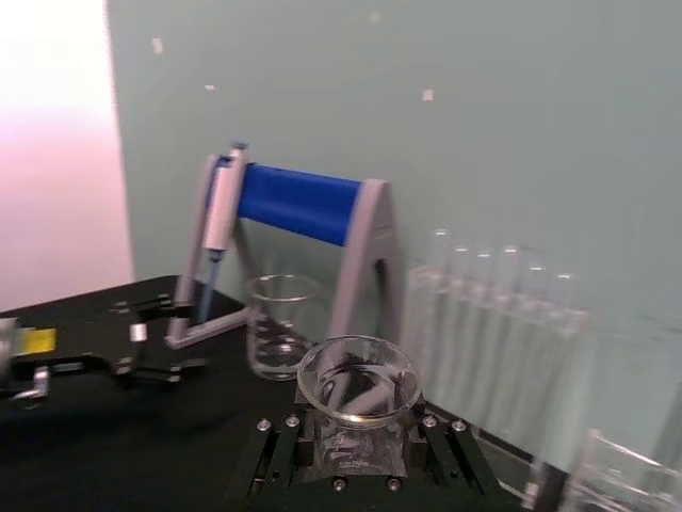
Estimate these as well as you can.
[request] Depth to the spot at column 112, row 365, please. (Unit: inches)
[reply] 13.8 in
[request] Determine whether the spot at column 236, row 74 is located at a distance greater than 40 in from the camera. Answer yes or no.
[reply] No
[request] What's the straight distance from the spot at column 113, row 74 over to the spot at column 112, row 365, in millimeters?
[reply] 818 mm
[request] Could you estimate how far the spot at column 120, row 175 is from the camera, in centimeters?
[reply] 99.5 cm
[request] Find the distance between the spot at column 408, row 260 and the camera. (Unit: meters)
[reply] 0.504 m
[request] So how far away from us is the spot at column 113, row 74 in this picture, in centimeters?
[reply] 92.3 cm
